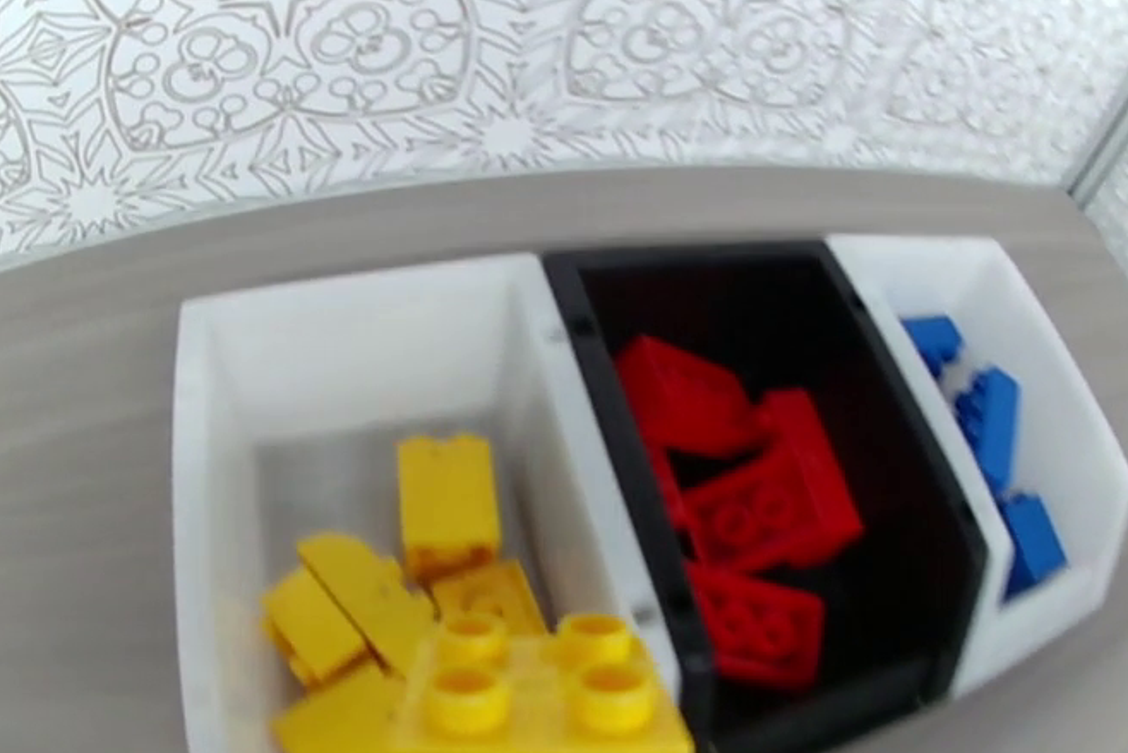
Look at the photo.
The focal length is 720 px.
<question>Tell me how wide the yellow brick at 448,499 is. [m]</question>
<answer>Somewhere near 0.032 metres.</answer>
